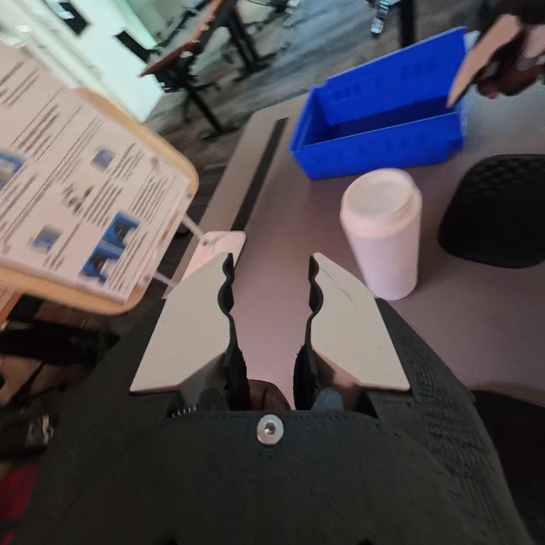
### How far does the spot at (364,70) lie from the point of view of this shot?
18.8 inches

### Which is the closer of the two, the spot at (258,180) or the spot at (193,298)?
the spot at (193,298)

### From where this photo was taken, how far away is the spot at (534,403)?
9.6 inches

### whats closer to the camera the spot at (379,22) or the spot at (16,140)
the spot at (16,140)

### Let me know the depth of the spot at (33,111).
12.9 inches

